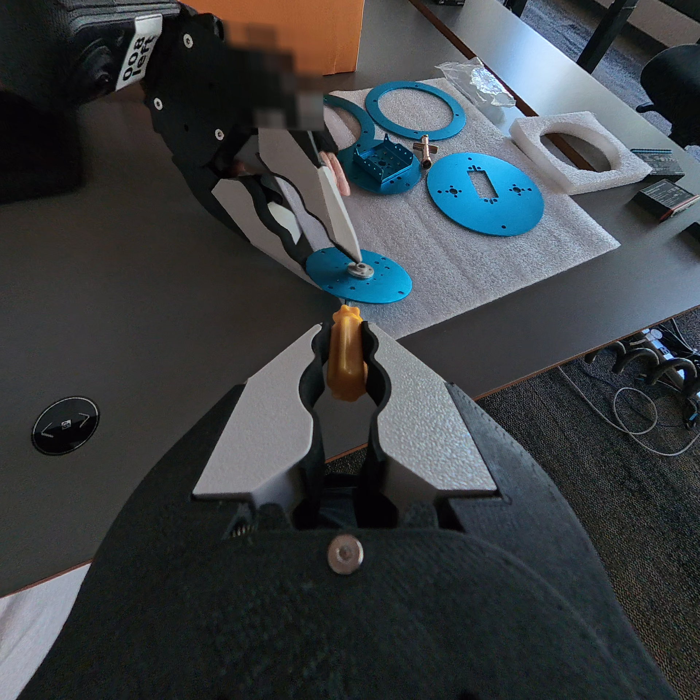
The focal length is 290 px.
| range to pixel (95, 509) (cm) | 16.0 |
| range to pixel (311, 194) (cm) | 18.9 |
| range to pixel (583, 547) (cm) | 5.4 |
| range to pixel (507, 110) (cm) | 37.2 |
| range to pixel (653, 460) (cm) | 92.4 |
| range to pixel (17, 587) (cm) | 14.4 |
